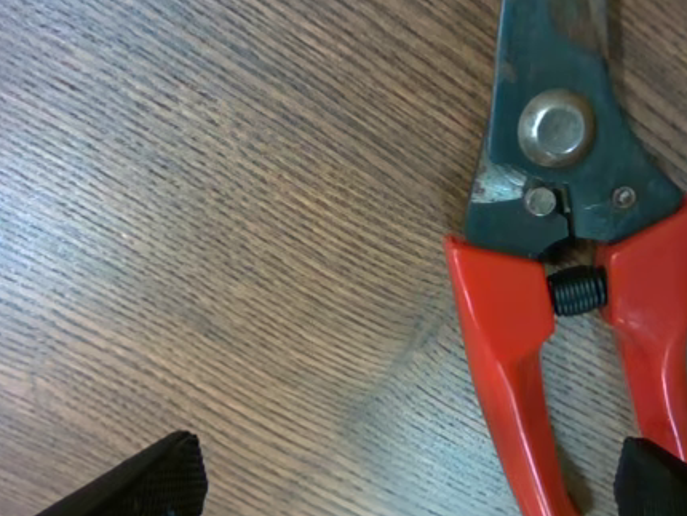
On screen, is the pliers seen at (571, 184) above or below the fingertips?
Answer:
above
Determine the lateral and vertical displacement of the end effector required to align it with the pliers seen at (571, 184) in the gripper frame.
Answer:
3.0 cm right, 4.6 cm up
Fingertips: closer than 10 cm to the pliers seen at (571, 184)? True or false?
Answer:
true
